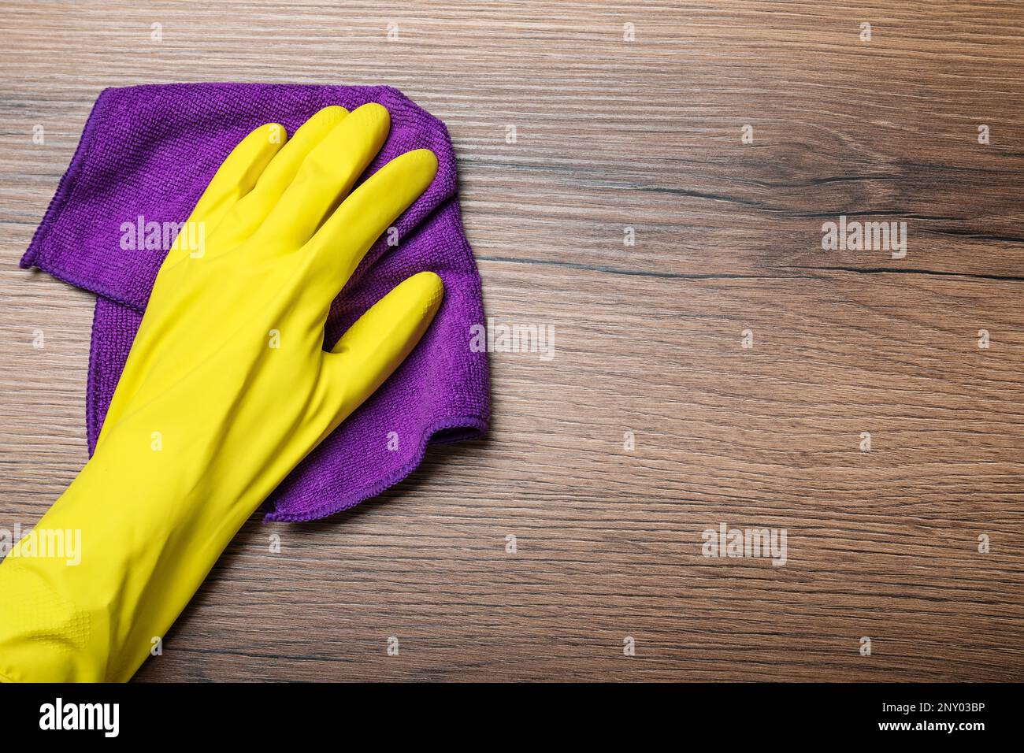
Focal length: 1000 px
Input: Find the distance between the purple microfiber cloth and the camera.
Output: 48.9 cm.
Input: Give me the range from the camera to the spot at pixel (256, 585).
Output: 47.6 cm.
Input: What's the distance to the spot at pixel (329, 573) from the camera position?
Output: 47.9 cm.
Input: Taking depth into account, what's the distance between the purple microfiber cloth at (173, 178) and the spot at pixel (786, 68)?
Output: 31.4 cm.
Input: How far does the spot at pixel (256, 585) sit from the spot at pixel (329, 573)?
Output: 3.5 cm.
Input: Can you tell how far the spot at pixel (415, 285) is from the camera?
Output: 47.4 cm.
